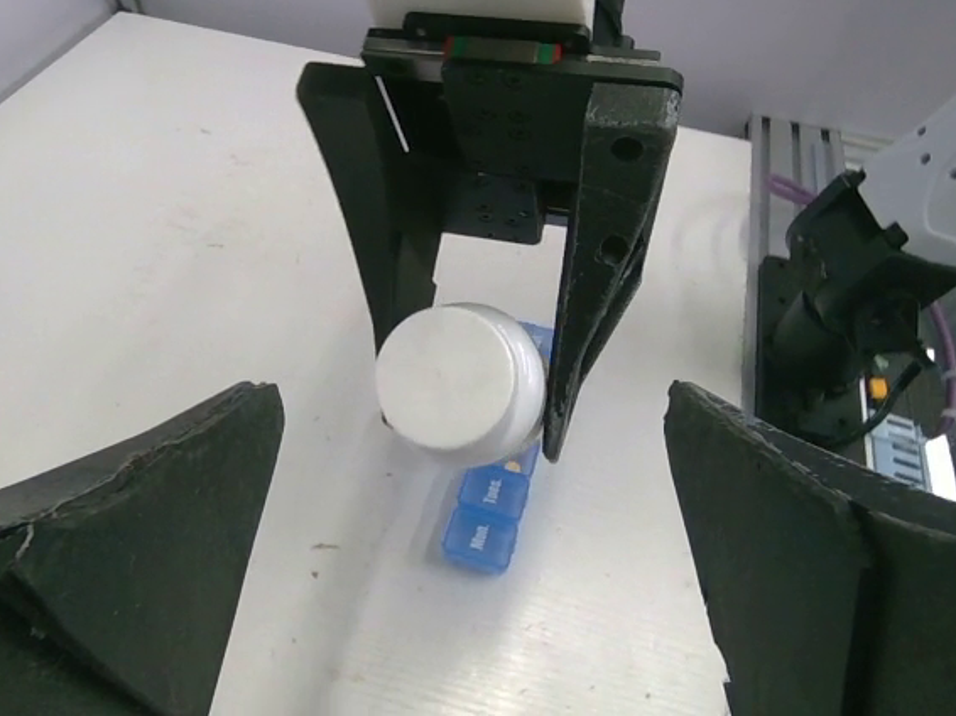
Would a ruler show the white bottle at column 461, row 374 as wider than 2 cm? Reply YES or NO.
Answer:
YES
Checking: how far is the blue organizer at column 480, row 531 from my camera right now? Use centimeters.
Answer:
~37.0 cm
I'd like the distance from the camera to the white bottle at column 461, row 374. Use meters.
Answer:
~0.178 m
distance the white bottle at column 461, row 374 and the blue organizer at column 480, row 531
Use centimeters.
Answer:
~21.9 cm
